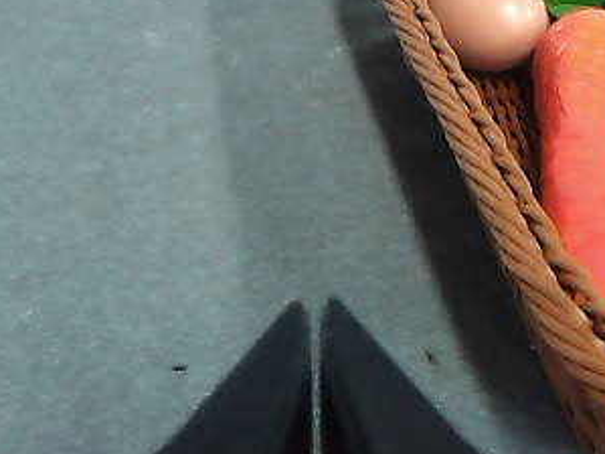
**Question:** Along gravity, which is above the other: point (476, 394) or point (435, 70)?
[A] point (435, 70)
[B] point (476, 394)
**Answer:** A

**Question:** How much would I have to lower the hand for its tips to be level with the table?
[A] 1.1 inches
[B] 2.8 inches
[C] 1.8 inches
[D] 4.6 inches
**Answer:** D

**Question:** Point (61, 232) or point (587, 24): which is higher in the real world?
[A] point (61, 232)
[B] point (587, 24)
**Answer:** B

